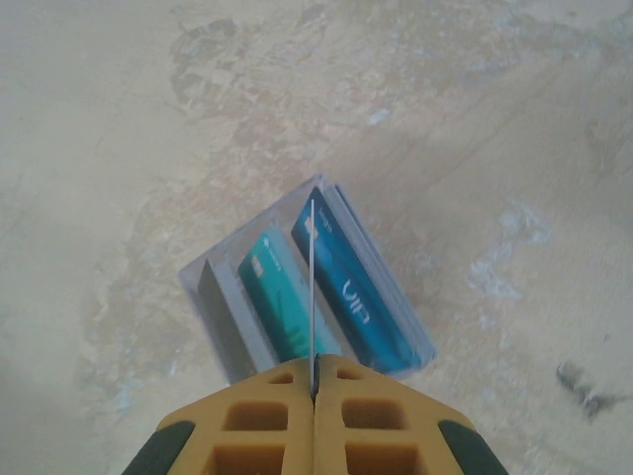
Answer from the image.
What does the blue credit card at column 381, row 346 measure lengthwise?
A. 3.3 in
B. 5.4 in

A

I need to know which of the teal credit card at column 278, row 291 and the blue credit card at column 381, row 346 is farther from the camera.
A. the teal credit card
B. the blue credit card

A

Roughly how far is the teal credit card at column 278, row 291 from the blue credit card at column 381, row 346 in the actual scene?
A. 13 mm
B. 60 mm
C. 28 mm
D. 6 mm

B

